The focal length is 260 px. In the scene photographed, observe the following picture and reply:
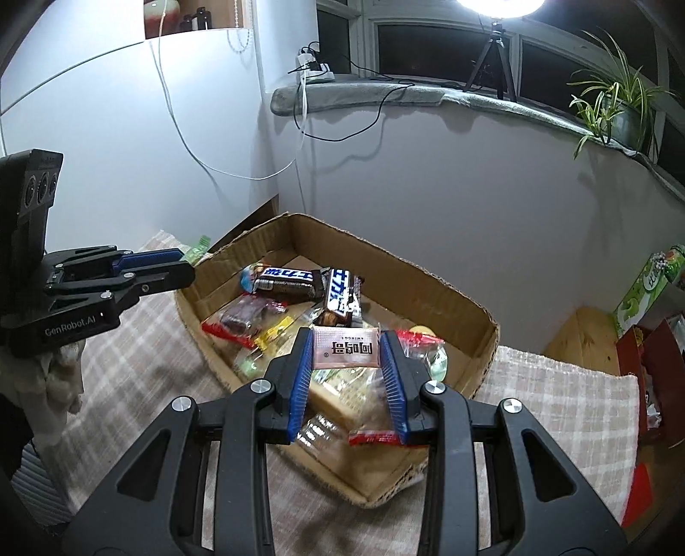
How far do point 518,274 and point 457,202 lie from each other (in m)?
0.255

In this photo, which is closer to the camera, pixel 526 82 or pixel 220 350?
pixel 220 350

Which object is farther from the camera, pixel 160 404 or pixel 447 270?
pixel 447 270

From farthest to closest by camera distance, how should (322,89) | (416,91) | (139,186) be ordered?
(322,89) > (416,91) > (139,186)

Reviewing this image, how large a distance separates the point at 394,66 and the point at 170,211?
119.6 centimetres

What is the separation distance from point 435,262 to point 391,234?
13.9 centimetres

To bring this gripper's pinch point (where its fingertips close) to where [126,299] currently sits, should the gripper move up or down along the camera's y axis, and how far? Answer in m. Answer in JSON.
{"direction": "up", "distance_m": 0.020}

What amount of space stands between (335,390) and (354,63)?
1.344 m

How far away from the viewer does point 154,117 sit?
0.343m

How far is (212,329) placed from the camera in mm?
210

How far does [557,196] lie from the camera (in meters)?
0.416

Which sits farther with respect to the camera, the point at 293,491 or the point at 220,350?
the point at 220,350

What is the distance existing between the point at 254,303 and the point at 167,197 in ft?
1.288

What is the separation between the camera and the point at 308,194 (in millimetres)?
735

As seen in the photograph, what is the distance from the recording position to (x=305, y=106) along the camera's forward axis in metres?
0.530

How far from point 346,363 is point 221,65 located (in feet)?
2.165

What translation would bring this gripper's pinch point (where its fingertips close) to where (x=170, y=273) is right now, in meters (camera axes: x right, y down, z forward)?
(-0.116, -0.034, 0.017)

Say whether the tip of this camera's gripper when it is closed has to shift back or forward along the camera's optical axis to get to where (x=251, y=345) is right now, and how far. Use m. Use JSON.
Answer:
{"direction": "forward", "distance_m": 0.081}

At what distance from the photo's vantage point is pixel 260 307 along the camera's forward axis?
243mm

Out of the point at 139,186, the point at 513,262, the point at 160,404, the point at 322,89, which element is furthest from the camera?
the point at 513,262

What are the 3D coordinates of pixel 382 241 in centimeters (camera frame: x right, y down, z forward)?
(10.6, -8.1, 72.0)

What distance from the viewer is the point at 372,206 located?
2.185 ft

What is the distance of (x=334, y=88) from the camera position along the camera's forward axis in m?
0.497

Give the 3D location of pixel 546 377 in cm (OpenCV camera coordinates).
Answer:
(20.2, 10.7, 19.0)

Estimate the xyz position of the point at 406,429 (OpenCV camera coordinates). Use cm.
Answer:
(1.8, 4.6, 6.5)

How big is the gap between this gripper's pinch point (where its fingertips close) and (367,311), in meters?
0.142

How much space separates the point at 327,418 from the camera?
0.178 m
